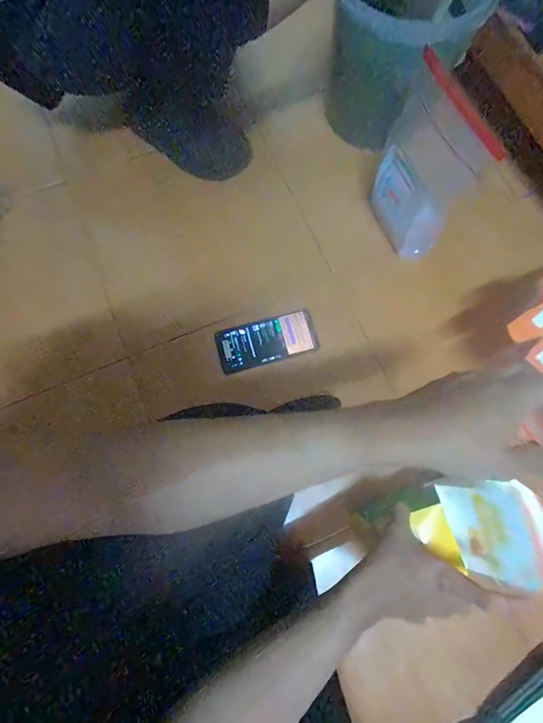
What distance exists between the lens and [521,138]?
602 mm

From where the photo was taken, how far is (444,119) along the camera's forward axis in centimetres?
55.7

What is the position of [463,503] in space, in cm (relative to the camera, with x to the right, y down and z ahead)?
(24.9, 18.4, 45.5)

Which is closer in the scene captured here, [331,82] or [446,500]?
[446,500]

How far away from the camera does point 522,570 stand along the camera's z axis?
395 millimetres

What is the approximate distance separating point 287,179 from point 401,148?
0.730ft

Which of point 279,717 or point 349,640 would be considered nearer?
point 279,717

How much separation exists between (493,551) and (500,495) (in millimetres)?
65

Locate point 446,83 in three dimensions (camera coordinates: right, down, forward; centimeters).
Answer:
(26.8, -42.6, 53.8)

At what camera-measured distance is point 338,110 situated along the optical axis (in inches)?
24.19

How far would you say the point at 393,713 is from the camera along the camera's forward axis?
21.48 inches

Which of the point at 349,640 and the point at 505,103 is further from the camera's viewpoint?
the point at 505,103

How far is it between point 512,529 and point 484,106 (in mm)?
646

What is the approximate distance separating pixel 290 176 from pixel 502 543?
705 mm

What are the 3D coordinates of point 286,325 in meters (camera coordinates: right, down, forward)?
(0.027, -0.064, 0.612)

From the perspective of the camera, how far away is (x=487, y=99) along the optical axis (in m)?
0.577

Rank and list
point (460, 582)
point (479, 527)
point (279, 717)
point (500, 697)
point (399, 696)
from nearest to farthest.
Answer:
point (279, 717), point (460, 582), point (479, 527), point (500, 697), point (399, 696)

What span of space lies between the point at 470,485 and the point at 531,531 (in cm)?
7.5

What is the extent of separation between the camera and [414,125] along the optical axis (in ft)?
1.890

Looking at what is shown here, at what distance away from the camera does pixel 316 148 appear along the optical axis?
26.42 inches

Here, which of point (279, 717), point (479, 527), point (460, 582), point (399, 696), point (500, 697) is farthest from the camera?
point (399, 696)

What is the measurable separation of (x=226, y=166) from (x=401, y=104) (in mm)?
373

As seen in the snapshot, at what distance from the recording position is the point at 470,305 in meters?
0.663
